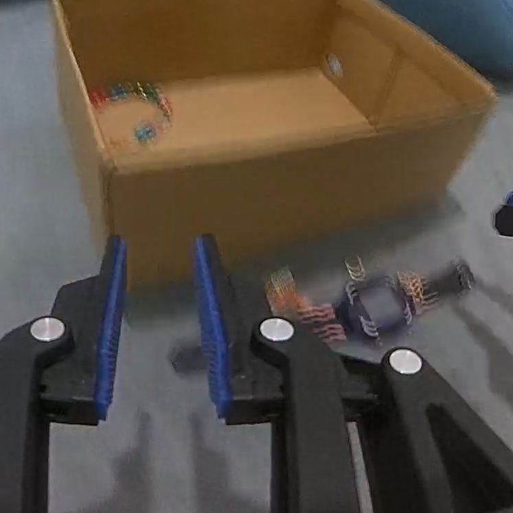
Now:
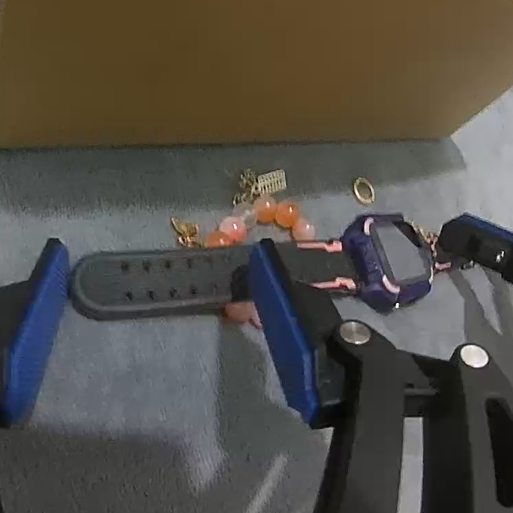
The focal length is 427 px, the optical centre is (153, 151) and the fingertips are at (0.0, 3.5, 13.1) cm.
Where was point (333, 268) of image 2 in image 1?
[328, 324]
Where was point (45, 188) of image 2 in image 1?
[150, 307]
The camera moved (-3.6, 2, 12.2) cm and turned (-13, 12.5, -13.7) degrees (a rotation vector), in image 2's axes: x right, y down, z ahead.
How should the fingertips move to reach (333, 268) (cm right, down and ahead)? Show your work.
In image 1: (328, 324)
Lens distortion: noticeable, but triangulation still works here
Without the rotation = (328, 324) rotated by (13, -12.5, 13.7) degrees = (190, 235)
Disparity in x = 190 - 333 = -143 px
Pixels from centre = 190 - 153 = 37 px
Depth = (focal length * move right - pixels from centre * move ahead) / disparity = (427 * (-3.6) - 37 * 12.2) / (-143) = (-1537.2 - 451.4) / (-143) = -1988.6 / (-143) = 13.9 cm
Right of the camera ≈ 6.4 cm
Down from the camera ≈ 4.2 cm
From the fingertips = (right, down, depth) - fingertips = (6.4, 4.2, 13.9) - (0.0, 3.5, 13.1) = (6.4, 0.7, 0.8) cm
Between the fingers? no
